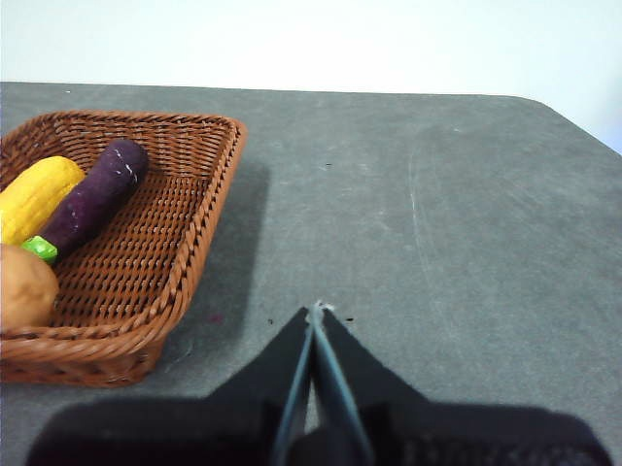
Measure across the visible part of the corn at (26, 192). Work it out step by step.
True size ≈ 3.8 cm
Edges: (13, 180), (51, 214)
Apparent size = √((51 - 13)² + (214 - 180)²) = 51 px
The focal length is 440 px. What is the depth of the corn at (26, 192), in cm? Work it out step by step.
Depth = focal length × true size / apparent size = 440 × 3.8 / 51 = 32.8 cm
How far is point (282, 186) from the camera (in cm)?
44.1
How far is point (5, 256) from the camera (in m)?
0.23
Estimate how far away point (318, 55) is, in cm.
67.6
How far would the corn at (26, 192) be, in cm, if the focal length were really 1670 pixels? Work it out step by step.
Depth = focal length × true size / apparent size = 1670 × 3.8 / 51 = 124.4 cm
